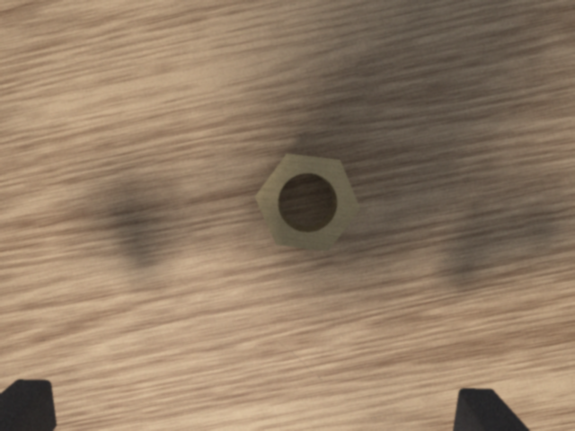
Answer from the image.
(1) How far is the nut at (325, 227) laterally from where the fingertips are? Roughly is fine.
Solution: right 22 millimeters
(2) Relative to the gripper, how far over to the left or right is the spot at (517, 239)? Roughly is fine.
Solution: right 99 millimeters
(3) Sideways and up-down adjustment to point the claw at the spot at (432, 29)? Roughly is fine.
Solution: right 63 millimeters, then up 110 millimeters
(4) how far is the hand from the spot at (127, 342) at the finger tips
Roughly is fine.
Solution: 78 millimeters
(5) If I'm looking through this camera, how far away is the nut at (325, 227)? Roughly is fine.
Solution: 132 millimeters
